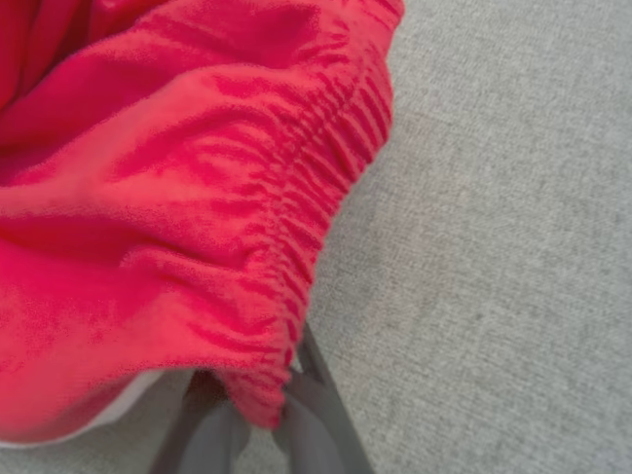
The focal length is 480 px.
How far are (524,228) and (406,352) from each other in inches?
1.93

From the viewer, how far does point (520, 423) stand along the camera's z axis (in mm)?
110

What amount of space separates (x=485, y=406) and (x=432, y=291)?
0.096 ft

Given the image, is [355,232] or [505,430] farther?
[355,232]

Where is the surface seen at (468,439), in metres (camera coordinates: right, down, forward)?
(0.033, 0.044, 0.108)

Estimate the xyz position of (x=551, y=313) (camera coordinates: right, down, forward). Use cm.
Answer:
(5.6, 1.9, 12.4)

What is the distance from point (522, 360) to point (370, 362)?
0.035m

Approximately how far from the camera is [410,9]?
0.195m

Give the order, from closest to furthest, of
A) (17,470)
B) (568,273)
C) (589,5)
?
(17,470) < (568,273) < (589,5)

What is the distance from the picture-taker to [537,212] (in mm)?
141

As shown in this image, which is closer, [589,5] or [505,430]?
[505,430]

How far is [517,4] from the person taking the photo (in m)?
0.202

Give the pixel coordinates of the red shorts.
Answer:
[88, 216]

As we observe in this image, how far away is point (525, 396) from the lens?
11.3cm

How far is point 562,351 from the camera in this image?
0.119 metres

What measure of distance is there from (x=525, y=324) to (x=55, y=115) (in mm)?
123

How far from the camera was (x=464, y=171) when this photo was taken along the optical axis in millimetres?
148

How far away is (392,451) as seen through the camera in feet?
0.348
